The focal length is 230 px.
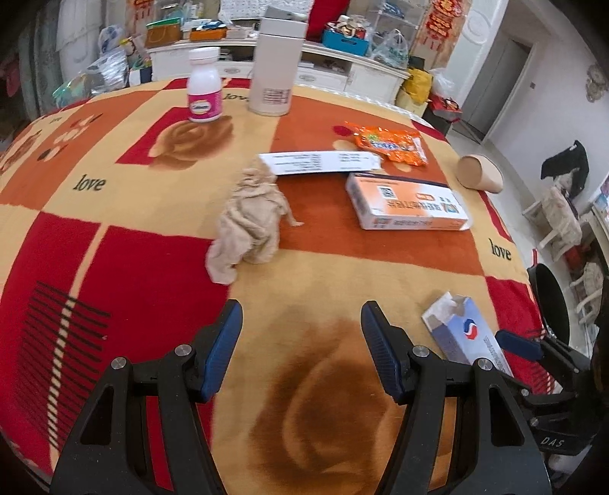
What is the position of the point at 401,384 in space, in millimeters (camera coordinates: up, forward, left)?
(-45, 63, -33)

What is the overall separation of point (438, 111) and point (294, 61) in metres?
1.788

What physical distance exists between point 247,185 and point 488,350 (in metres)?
0.233

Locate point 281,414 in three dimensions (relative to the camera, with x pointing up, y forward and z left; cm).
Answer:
(-9.6, 11.2, 1.1)

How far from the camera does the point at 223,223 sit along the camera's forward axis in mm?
144

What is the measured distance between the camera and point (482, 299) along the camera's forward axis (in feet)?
0.610

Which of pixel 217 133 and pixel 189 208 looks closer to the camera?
pixel 189 208

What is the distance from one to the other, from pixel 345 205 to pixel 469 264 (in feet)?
0.504

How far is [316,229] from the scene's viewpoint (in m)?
0.193

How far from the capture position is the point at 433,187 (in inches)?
8.86

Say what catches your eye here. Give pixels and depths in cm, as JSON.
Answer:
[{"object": "blue-white tablet box", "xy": [463, 337], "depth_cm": 13.9}, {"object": "orange box", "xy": [409, 208], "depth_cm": 19.4}, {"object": "crumpled tissue", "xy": [249, 221], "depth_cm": 15.0}]

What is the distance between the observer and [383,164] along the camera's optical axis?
0.270 m

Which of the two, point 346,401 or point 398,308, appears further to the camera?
point 398,308

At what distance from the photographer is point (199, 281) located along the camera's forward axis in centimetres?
15.0

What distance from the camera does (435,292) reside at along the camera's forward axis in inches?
7.09

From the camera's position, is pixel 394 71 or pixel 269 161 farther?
pixel 394 71

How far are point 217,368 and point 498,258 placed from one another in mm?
331

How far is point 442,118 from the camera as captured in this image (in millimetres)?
1441
